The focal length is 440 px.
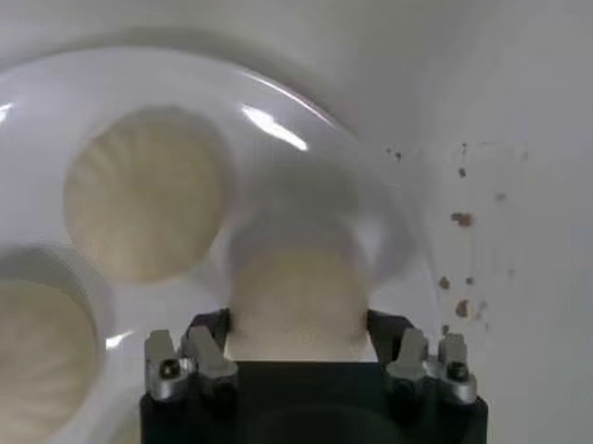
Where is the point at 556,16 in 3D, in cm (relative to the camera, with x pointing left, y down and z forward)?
(-17.3, -13.7, 29.3)

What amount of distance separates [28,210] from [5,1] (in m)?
0.115

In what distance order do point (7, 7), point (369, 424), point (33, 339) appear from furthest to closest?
point (7, 7)
point (33, 339)
point (369, 424)

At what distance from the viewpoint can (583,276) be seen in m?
0.294

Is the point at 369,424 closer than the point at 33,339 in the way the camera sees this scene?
Yes

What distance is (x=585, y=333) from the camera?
29.4 centimetres

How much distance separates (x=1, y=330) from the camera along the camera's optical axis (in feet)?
0.657

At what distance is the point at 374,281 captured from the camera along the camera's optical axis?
9.80 inches

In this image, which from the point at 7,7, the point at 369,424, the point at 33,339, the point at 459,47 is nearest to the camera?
the point at 369,424

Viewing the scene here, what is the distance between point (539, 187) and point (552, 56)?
88 mm

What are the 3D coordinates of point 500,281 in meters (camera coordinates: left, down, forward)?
(-0.130, 0.038, 0.283)

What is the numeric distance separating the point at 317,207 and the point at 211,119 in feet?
0.246

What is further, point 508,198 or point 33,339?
point 508,198

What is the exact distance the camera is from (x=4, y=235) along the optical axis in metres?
0.216

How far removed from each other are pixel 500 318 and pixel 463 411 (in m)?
0.155

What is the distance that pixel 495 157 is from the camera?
0.283 metres

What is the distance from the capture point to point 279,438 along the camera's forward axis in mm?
126

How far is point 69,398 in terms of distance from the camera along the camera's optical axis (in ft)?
0.691

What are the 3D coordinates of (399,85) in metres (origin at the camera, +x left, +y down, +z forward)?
(-0.064, -0.085, 0.271)

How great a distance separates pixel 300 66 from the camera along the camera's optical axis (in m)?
0.258

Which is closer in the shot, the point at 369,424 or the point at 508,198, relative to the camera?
the point at 369,424

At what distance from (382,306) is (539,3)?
0.226 m

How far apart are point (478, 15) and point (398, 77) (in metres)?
0.070
